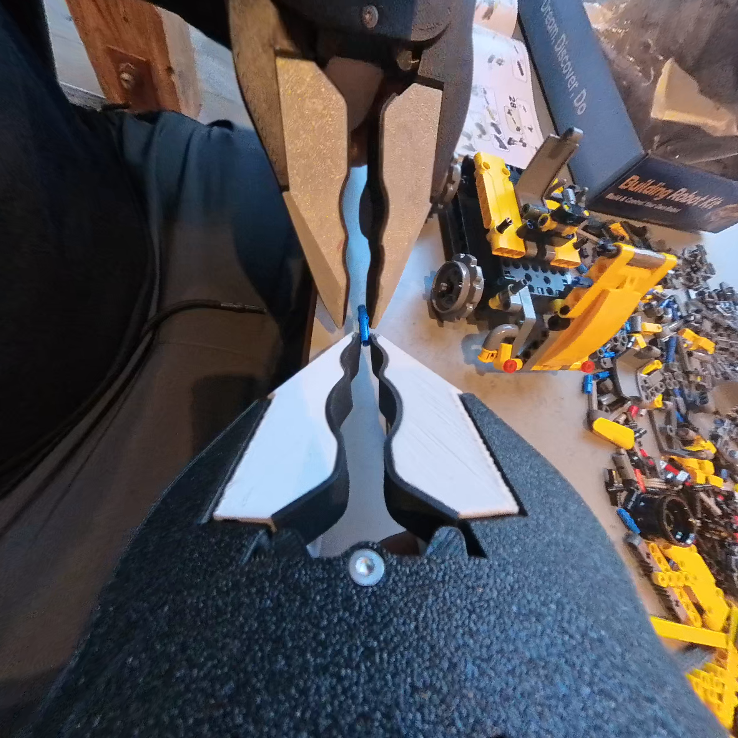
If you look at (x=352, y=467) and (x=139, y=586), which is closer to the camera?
(x=139, y=586)

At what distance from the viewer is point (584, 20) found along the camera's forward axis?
0.29m

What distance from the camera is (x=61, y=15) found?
35.88 inches

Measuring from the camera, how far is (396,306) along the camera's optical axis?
0.20 m

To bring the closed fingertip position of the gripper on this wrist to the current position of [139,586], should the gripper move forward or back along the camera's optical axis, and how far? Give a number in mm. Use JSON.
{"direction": "back", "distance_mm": 100}

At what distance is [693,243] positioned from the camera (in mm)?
359

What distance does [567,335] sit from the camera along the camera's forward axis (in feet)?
0.56

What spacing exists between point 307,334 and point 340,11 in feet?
0.42

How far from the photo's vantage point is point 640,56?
0.27 m

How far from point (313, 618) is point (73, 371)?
209mm

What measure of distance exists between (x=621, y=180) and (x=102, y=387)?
1.411 ft

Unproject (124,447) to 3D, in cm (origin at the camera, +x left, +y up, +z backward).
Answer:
(15.4, -5.0, -19.5)

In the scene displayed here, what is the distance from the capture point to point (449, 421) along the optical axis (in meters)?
0.09

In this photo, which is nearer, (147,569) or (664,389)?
(147,569)

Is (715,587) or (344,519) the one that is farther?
(715,587)

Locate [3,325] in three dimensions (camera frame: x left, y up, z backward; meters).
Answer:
(0.161, 0.019, -0.136)

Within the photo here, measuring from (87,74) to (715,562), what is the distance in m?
1.58

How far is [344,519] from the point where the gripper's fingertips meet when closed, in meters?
0.09

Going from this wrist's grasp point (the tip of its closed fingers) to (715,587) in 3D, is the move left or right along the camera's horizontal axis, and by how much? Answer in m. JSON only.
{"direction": "right", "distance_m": 0.235}

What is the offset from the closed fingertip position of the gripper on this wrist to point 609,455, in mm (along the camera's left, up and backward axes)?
(-172, -76, -69)

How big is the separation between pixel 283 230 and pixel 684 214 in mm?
413

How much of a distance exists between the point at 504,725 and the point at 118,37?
1.17 m

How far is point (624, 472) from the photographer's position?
21.5cm

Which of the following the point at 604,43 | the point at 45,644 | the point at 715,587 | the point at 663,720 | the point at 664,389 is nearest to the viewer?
the point at 663,720

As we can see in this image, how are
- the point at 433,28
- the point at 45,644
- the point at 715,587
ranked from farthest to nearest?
the point at 715,587
the point at 45,644
the point at 433,28

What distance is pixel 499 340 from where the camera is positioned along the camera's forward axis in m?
0.18

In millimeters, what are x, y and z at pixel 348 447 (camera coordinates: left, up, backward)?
(11, -40, -160)
